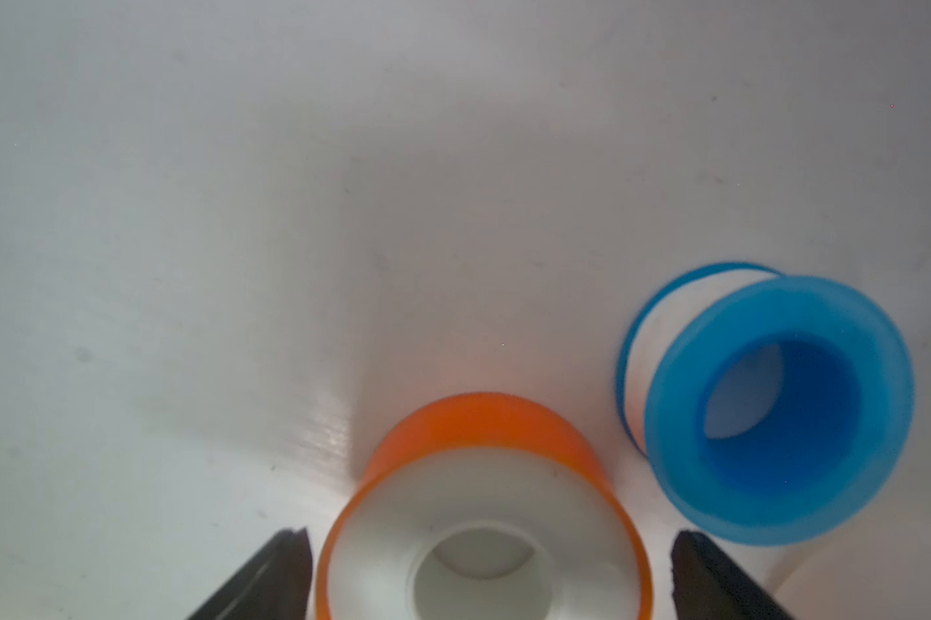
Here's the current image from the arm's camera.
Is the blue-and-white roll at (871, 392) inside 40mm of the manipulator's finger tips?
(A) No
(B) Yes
(A)
